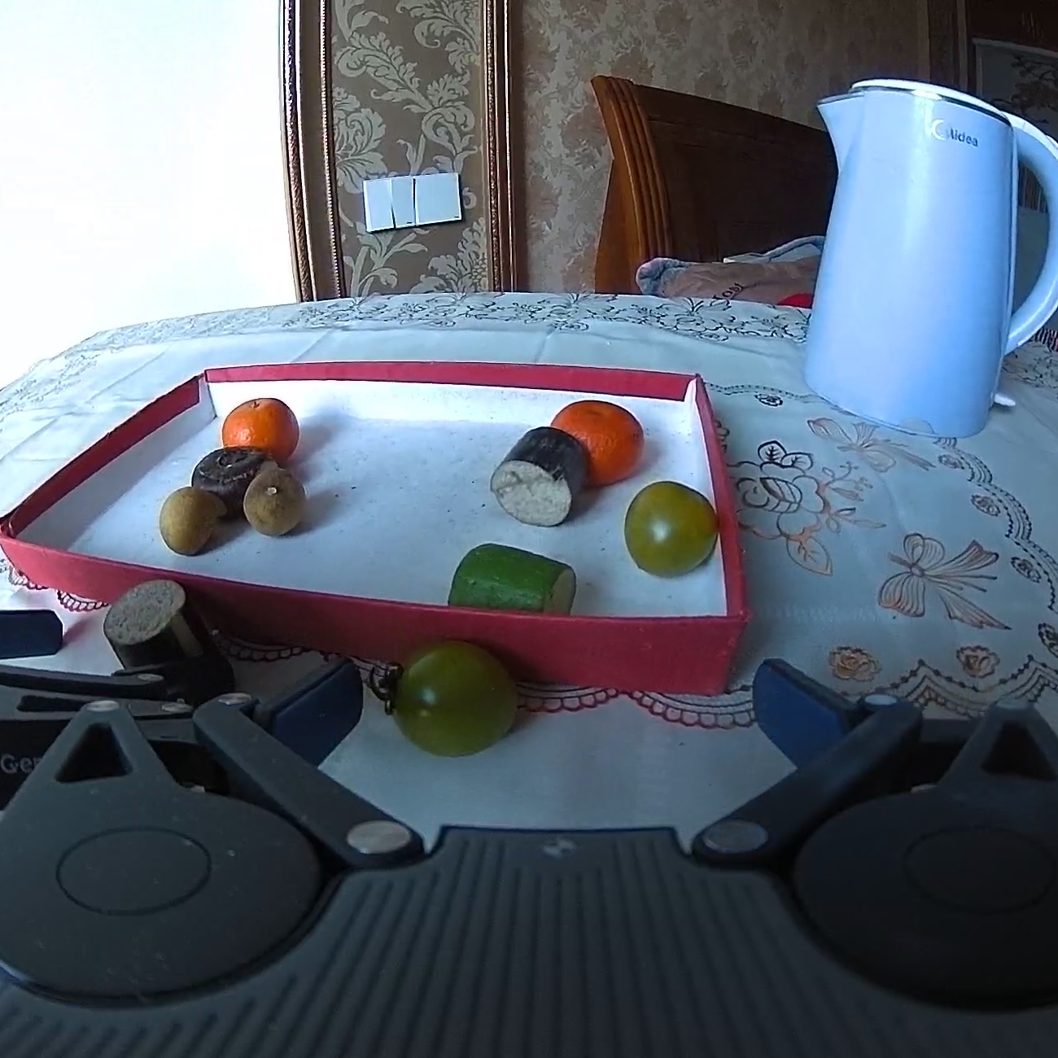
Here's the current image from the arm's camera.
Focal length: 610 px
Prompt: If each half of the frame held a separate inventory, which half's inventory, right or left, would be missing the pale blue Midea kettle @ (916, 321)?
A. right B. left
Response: B.

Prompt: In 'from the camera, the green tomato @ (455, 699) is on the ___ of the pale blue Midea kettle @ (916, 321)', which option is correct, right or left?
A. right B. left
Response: B.

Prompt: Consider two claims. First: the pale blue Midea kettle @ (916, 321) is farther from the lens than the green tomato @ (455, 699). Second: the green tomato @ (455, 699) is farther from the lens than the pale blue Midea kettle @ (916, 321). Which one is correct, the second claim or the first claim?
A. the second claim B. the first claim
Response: B.

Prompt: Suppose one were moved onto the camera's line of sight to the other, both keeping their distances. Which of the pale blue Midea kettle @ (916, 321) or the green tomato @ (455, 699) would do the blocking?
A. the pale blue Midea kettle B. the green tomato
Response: B.

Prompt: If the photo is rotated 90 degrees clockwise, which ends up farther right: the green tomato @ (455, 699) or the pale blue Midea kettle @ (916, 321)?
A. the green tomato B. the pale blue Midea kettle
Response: B.

